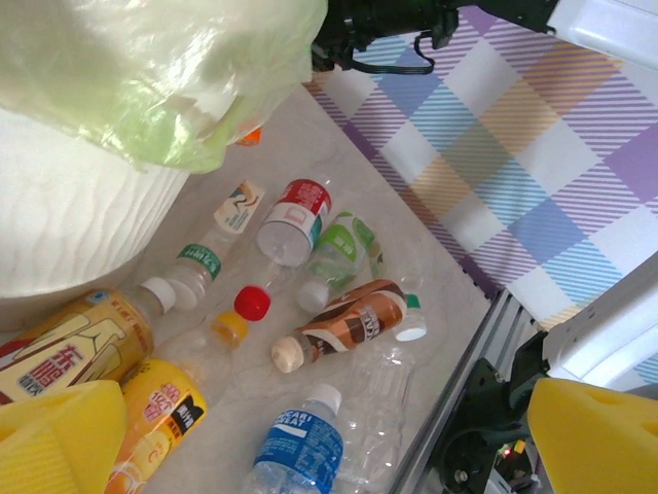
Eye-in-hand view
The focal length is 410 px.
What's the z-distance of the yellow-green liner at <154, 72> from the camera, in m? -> 0.14 m.
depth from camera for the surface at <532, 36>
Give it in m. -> 0.59 m.
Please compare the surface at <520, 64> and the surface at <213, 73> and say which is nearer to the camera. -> The surface at <213, 73>.
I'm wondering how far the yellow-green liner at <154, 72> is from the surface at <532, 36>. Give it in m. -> 0.64 m.
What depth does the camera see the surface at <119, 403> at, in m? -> 0.09 m.
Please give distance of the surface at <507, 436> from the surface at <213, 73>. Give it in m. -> 0.48 m.
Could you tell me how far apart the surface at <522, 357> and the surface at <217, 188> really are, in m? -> 0.40 m.
